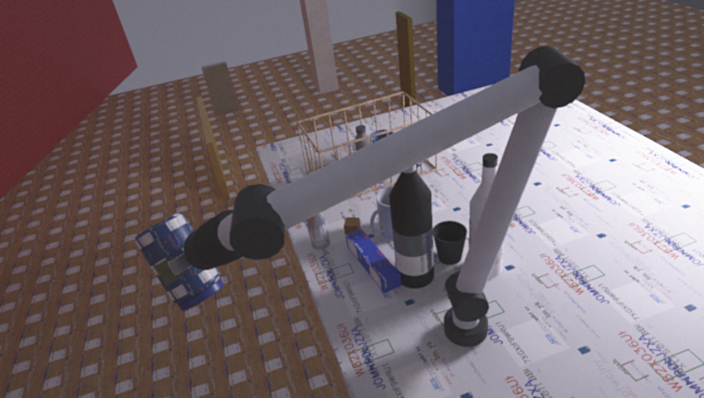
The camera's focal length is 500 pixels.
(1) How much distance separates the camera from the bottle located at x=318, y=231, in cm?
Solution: approximately 125.7 cm
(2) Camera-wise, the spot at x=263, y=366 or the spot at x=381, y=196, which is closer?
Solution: the spot at x=381, y=196
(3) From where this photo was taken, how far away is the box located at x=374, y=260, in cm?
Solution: approximately 117.6 cm
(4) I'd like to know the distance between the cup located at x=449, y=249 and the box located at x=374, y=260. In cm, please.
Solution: approximately 17.6 cm
